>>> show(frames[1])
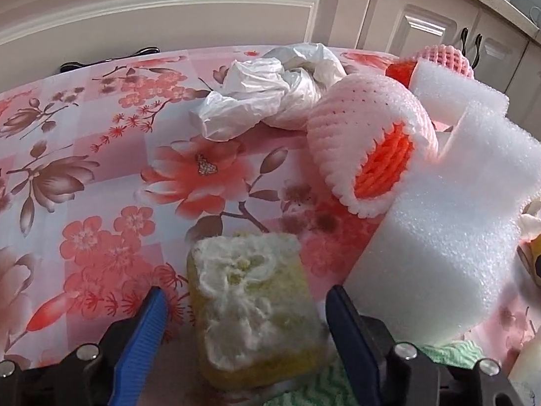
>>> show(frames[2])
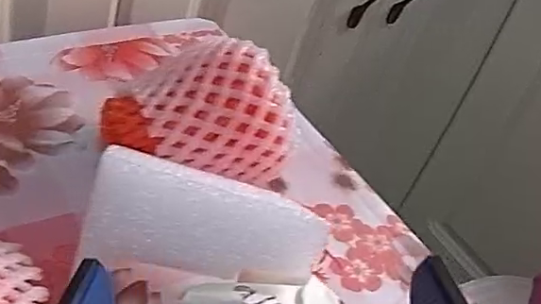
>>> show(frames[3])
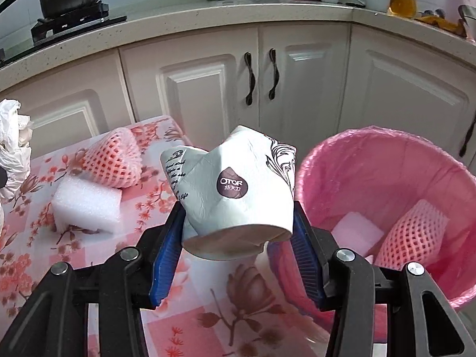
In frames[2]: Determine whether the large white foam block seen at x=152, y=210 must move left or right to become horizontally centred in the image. right
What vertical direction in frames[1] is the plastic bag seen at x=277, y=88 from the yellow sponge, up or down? up
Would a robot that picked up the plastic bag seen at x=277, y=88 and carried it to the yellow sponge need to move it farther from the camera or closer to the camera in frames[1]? closer
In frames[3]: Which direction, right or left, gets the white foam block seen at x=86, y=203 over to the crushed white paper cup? right
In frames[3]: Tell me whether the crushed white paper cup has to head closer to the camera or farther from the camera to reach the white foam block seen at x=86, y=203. farther
